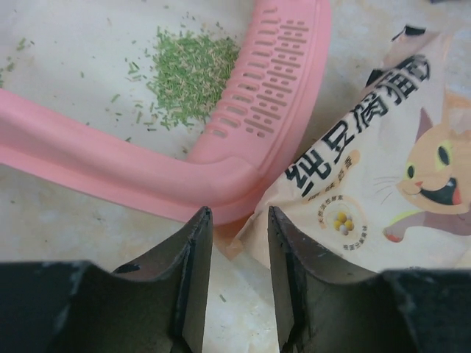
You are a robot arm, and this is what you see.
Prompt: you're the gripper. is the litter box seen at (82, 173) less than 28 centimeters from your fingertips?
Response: Yes

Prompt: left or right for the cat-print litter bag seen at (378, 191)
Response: Right

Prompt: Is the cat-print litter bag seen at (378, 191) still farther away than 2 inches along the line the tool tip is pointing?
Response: No

